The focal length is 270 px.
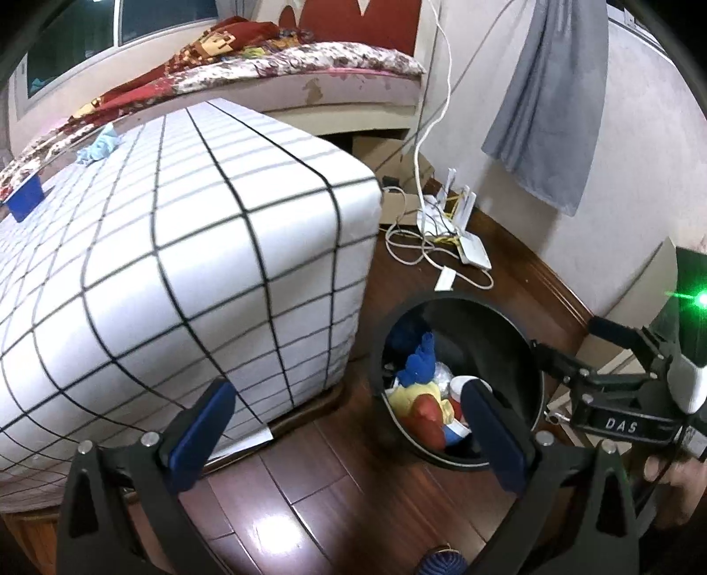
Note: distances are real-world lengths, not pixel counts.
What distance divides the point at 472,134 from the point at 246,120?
31.99 inches

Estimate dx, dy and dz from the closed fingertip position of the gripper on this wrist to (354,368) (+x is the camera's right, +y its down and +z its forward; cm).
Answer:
(1.9, 10.0, 40.6)

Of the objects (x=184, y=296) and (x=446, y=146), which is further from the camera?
(x=446, y=146)

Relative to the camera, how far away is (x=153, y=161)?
178mm

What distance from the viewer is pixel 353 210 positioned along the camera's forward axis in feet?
0.465

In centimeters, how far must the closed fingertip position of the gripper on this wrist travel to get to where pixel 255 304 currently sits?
6.1

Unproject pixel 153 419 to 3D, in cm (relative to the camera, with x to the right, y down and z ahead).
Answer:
(-14.7, 8.9, 15.4)

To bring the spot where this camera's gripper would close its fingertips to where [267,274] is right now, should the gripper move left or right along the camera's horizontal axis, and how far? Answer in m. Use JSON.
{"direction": "left", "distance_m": 0.039}

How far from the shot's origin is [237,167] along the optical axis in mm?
147

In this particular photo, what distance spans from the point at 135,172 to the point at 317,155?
16.9 centimetres

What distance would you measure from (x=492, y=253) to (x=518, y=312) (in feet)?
0.817

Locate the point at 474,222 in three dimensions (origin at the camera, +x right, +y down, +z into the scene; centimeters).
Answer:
(46.6, -28.4, 86.5)

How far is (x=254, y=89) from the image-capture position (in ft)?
1.569

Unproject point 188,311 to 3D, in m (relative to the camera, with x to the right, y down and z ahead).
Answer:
(-0.075, 0.004, 0.114)

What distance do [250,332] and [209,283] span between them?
55 millimetres

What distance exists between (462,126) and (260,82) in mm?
665

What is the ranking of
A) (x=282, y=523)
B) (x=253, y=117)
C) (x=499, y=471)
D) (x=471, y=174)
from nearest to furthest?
(x=499, y=471) < (x=253, y=117) < (x=282, y=523) < (x=471, y=174)

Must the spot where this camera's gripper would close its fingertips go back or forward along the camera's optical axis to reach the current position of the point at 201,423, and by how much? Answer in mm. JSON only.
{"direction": "back", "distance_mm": 54}

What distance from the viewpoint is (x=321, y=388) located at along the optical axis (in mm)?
332

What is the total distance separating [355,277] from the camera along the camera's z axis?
0.618ft

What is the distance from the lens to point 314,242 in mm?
139

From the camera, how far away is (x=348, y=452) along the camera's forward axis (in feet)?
1.413

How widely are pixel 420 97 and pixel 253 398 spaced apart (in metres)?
1.047

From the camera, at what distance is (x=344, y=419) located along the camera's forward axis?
1.540 ft

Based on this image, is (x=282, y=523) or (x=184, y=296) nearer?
(x=184, y=296)

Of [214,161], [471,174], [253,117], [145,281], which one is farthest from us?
[471,174]

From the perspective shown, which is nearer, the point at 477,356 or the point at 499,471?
the point at 499,471
